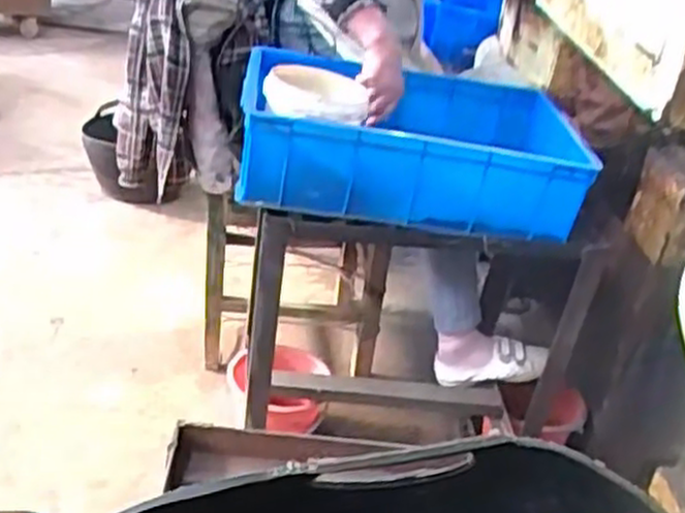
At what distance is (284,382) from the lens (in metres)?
1.679

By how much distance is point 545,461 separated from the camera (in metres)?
0.466

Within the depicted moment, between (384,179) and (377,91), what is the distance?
17.9 centimetres

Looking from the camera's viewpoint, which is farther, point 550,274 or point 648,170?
point 550,274

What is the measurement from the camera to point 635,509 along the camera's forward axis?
0.463 m

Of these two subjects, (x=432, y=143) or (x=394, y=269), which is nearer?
(x=432, y=143)

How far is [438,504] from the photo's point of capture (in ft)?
1.670

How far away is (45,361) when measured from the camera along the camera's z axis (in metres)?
1.907

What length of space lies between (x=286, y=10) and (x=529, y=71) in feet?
1.586

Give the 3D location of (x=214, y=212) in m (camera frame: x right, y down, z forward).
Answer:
(-0.277, -0.096, 1.747)

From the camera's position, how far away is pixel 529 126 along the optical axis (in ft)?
4.693

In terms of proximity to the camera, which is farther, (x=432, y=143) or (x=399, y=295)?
(x=399, y=295)

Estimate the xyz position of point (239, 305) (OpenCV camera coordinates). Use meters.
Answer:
(-0.239, 0.112, 1.863)

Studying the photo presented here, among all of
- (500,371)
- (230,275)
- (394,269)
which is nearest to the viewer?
(500,371)

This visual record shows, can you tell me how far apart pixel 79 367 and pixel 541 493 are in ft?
5.236

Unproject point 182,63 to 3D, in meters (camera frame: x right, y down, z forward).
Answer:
(-0.299, -0.361, 1.520)

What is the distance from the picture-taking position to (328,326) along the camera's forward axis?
2000 mm

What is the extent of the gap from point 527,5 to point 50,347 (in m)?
1.336

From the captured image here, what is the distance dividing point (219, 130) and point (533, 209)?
686mm

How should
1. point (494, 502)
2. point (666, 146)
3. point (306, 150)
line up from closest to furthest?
point (494, 502) < point (306, 150) < point (666, 146)

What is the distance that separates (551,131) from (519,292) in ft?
1.884

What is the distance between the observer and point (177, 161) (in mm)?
1661

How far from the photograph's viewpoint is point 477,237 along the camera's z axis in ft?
4.103
